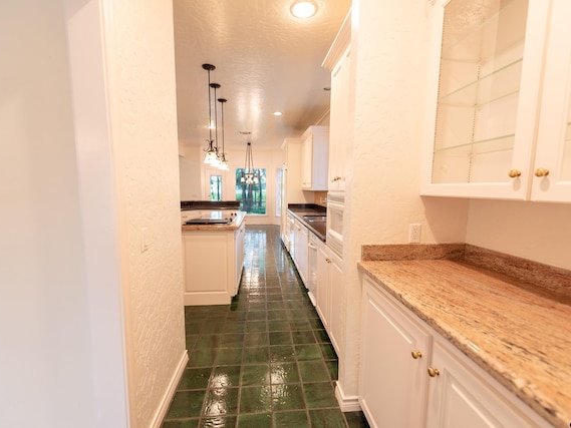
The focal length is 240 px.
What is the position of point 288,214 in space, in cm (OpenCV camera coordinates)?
(5, 0, 490)

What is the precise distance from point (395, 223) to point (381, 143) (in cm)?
47

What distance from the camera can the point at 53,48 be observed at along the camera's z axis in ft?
3.45

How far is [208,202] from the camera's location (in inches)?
267

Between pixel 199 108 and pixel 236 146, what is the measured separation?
3642mm

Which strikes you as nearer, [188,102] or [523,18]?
[523,18]

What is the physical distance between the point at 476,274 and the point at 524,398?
86 cm

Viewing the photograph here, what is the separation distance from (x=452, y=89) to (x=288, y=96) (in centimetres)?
275

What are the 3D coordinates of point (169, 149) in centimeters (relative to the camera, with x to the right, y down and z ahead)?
(-75, -41, 156)

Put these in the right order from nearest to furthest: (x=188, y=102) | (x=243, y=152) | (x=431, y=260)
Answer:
(x=431, y=260) < (x=188, y=102) < (x=243, y=152)

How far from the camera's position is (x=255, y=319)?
8.41ft

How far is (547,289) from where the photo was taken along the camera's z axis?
43.2 inches

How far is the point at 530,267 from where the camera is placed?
1.17 m

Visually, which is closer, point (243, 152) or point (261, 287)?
point (261, 287)

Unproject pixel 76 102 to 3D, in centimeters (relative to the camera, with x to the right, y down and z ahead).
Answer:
(-79, -42, 91)

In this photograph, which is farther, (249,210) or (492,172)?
(249,210)

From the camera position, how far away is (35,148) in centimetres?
109

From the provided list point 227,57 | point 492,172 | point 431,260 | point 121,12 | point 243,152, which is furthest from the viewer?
point 243,152

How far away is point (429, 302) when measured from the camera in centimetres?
94

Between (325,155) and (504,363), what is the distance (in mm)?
3818

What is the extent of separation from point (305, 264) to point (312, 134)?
2.26 meters

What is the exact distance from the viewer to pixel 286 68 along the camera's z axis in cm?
284

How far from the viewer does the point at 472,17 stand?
4.16 feet
